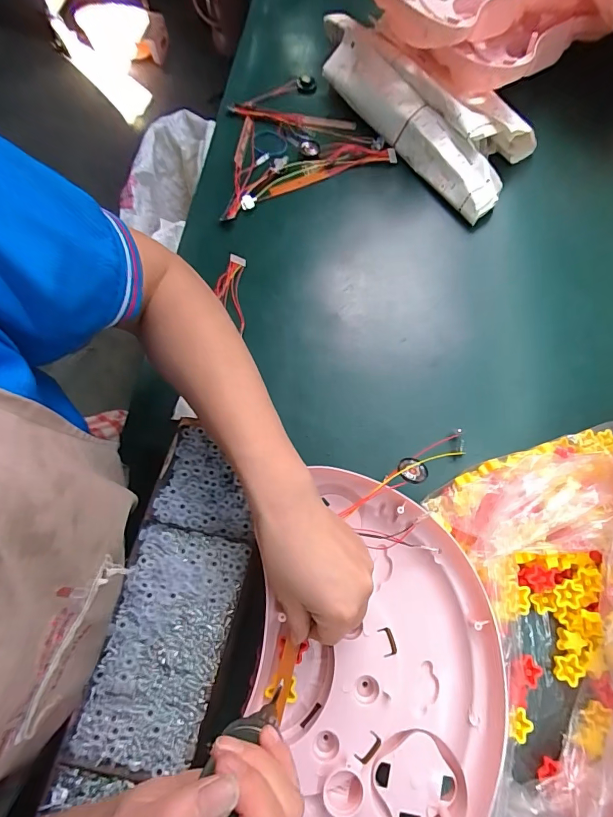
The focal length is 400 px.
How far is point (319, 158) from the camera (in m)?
0.532
